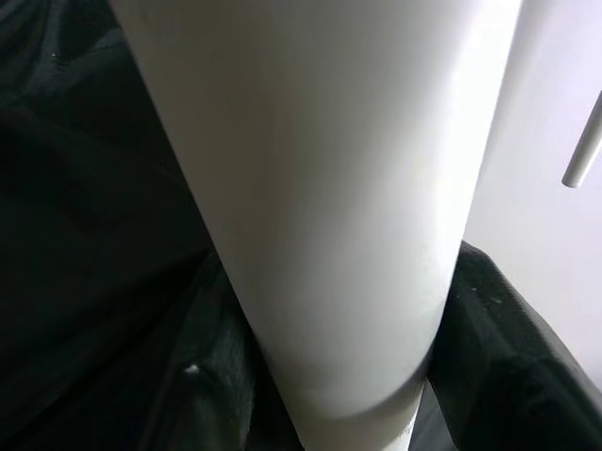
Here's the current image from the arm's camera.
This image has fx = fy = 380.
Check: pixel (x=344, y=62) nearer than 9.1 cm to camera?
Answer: Yes
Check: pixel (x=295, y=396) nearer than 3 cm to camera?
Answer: No
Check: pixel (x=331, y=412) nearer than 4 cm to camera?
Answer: No
